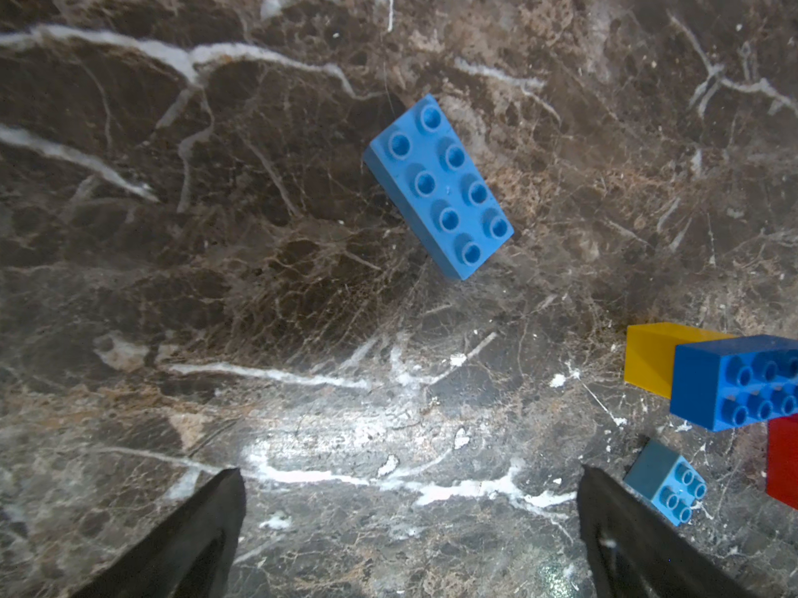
Nudging the small blue brick at (741,380) so it sits nearer the image's vertical centre line means moving it which way, left or right?
1. right 2. left
2. left
If the robot turns its camera a little to the left, does the yellow brick at (651,339) move toward the middle of the view?
1. no 2. yes
1. no
If the gripper needs to reach the small blue brick at (741,380), does it go left or right from the camera's viewpoint?
1. left 2. right
2. right
